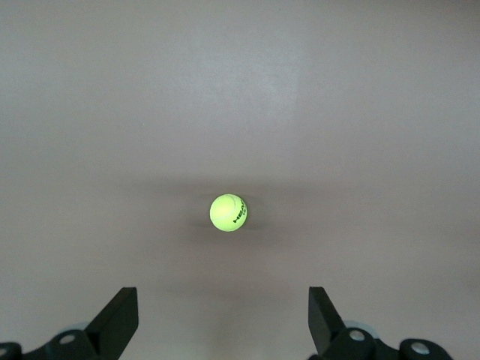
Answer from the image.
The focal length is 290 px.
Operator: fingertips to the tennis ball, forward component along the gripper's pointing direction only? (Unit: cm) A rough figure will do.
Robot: around 32 cm
